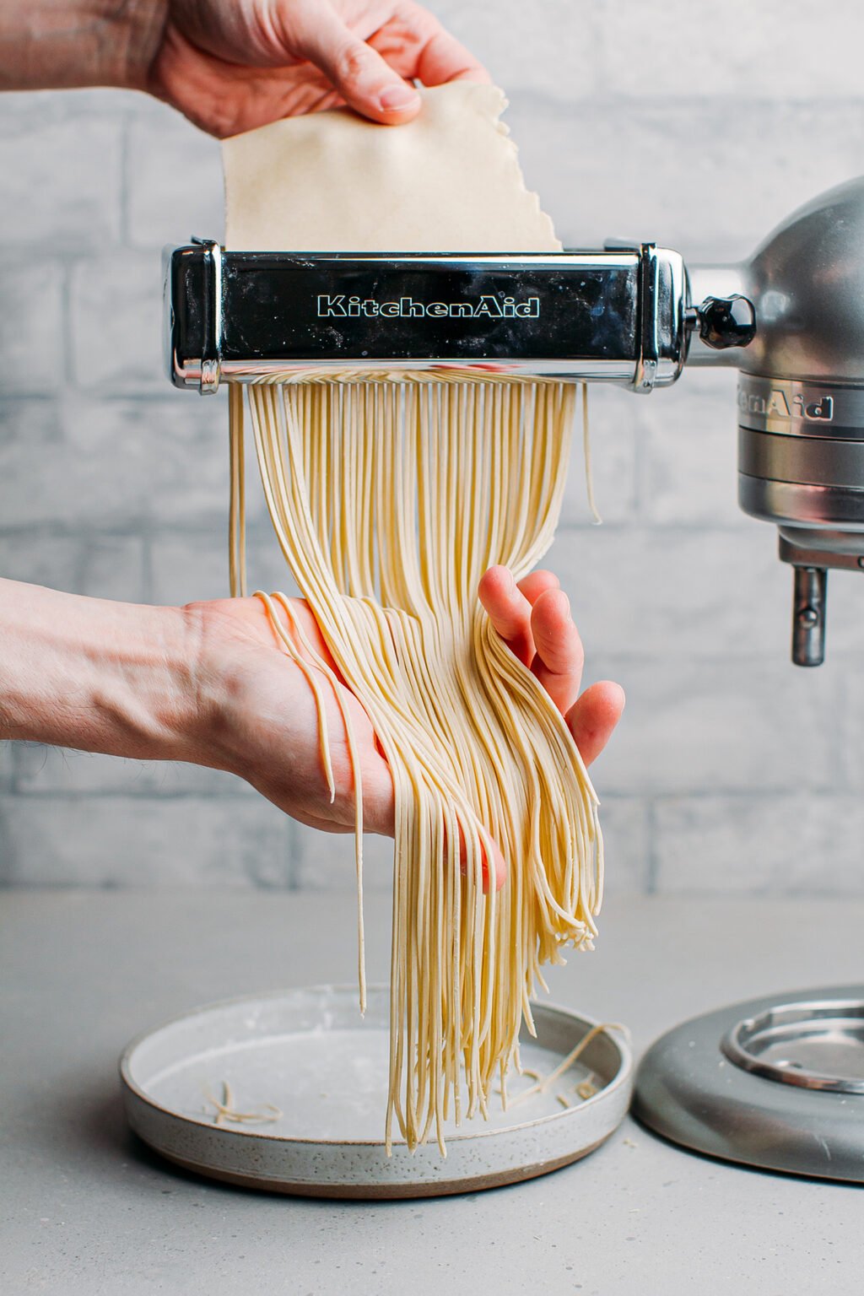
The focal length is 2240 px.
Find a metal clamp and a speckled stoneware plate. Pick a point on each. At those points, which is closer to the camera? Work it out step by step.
Metal clamp: at (212, 319), depth ≈ 87.6 cm
Speckled stoneware plate: at (346, 1099), depth ≈ 99.0 cm
Comparison: 87.6 < 99.0
Answer: metal clamp
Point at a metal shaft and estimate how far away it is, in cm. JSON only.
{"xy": [808, 616], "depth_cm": 98.5}
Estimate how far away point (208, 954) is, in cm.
121.6
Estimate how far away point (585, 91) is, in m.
1.307
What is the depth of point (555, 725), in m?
0.911
